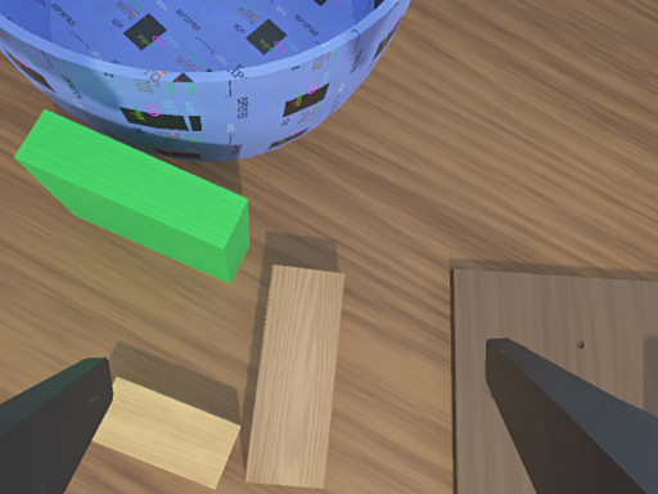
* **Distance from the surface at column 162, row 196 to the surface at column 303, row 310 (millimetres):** 113 millimeters
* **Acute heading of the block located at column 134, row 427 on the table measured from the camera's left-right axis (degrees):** 21°
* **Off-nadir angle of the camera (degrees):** 16°
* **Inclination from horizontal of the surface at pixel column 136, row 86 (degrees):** 90°
